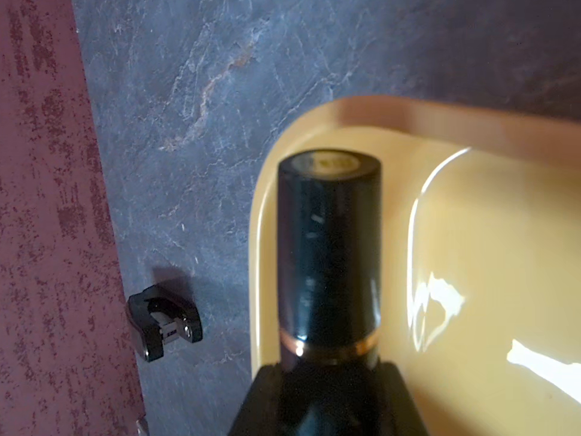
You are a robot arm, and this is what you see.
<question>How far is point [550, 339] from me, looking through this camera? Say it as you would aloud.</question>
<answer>twelve centimetres</answer>
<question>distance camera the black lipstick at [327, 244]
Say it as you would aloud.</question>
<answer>seven centimetres</answer>
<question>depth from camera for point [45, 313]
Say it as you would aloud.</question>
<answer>fifty-eight centimetres</answer>
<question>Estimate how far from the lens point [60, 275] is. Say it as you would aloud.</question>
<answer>fifty-nine centimetres</answer>
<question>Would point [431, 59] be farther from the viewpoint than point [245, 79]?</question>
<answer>nope</answer>
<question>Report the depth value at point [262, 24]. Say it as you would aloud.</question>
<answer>twenty centimetres</answer>
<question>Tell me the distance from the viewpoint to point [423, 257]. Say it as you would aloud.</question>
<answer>fifteen centimetres</answer>
